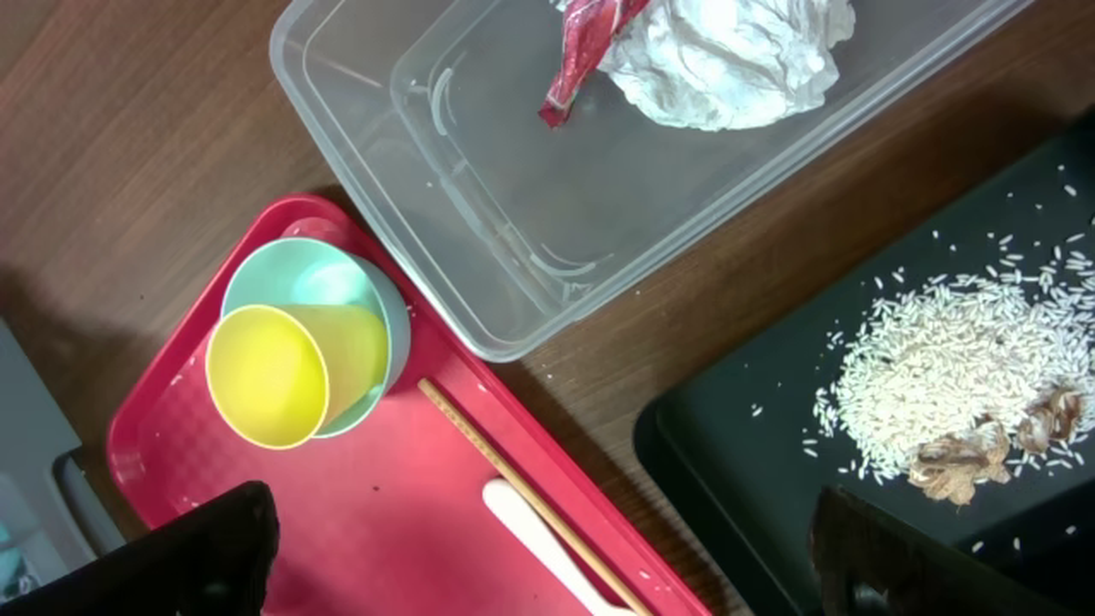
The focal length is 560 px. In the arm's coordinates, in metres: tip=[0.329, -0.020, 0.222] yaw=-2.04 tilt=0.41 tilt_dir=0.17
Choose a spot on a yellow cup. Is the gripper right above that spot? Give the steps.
Yellow cup: at (295, 356)
Where the gripper would land: (646, 329)
Error right in the image ≈ -0.190 m
Error up in the image ≈ -0.016 m
Image right, in the arm's axes = (cos(yaw), sin(yaw)) = (cos(-2.04), sin(-2.04)) = (-0.452, -0.892)
Image up, in the arm's axes = (-sin(yaw), cos(yaw)) = (0.892, -0.452)
Move = error right × image right + error up × image up = -0.190 × (-0.452, -0.892) + (-0.016) × (0.892, -0.452) = (0.072, 0.177) m
Target = tip + move = (0.329, -0.020) + (0.072, 0.177) = (0.401, 0.157) m
Length of the move = √(0.072² + 0.177²) = 0.191 m
Lined up (within 0.02 m)? 0.191 ≥ 0.02, so no
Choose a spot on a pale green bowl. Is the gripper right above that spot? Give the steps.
Pale green bowl: at (298, 271)
Where the gripper would land: (646, 329)
Error right in the image ≈ -0.215 m
Error up in the image ≈ 0.031 m
Image right, in the arm's axes = (cos(yaw), sin(yaw)) = (cos(-2.04), sin(-2.04)) = (-0.452, -0.892)
Image up, in the arm's axes = (-sin(yaw), cos(yaw)) = (0.892, -0.452)
Move = error right × image right + error up × image up = -0.215 × (-0.452, -0.892) + 0.031 × (0.892, -0.452) = (0.125, 0.178) m
Target = tip + move = (0.329, -0.020) + (0.125, 0.178) = (0.454, 0.158) m
Length of the move = √(0.125² + 0.178²) = 0.218 m
Lined up (within 0.02 m)? 0.218 ≥ 0.02, so no
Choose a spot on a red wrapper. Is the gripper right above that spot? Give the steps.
Red wrapper: at (584, 45)
Where the gripper would land: (646, 329)
Error right in the image ≈ -0.033 m
Error up in the image ≈ 0.150 m
Image right, in the arm's axes = (cos(yaw), sin(yaw)) = (cos(-2.04), sin(-2.04)) = (-0.452, -0.892)
Image up, in the arm's axes = (-sin(yaw), cos(yaw)) = (0.892, -0.452)
Move = error right × image right + error up × image up = -0.033 × (-0.452, -0.892) + 0.150 × (0.892, -0.452) = (0.149, -0.038) m
Target = tip + move = (0.329, -0.020) + (0.149, -0.038) = (0.478, -0.058) m
Length of the move = √(0.149² + (-0.038)²) = 0.154 m
Lined up (within 0.02 m)? 0.154 ≥ 0.02, so no
